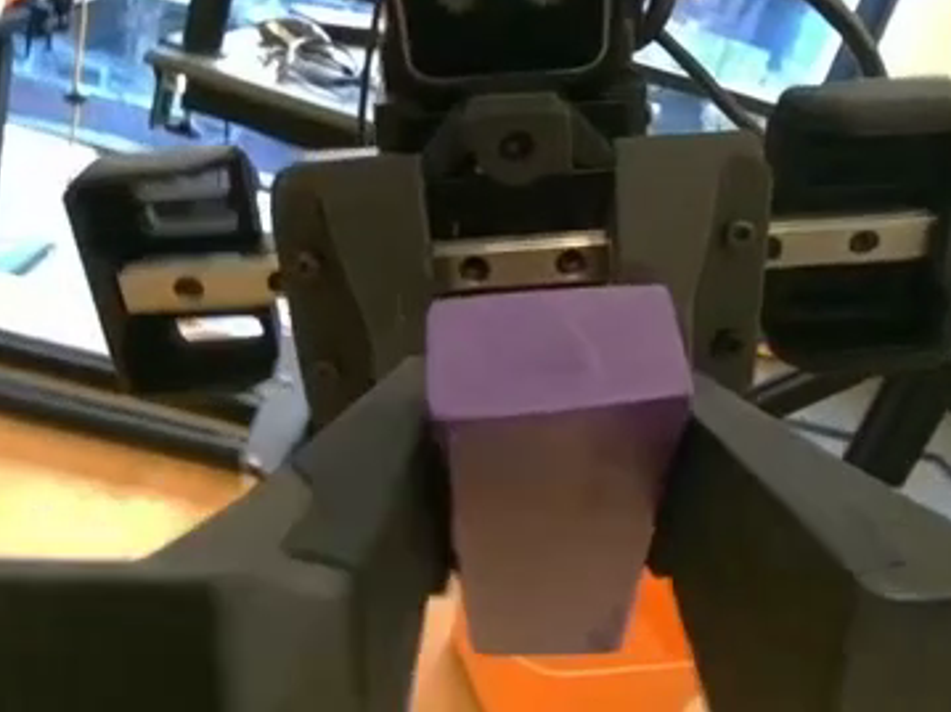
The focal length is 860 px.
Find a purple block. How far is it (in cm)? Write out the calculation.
Position in the image: (557, 363)
Edge pixels: (452, 477), (667, 466)
Apparent size = sqrt((667 - 452)^2 + (477 - 466)^2) = 215 px
Actual size ≈ 2.3 cm
Distance from the camera = focal length * actual size / apparent size = 860 * 2.3 / 215 = 9.2 cm
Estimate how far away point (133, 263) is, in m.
0.20
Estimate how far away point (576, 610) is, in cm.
11.5
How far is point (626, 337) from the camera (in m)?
0.09
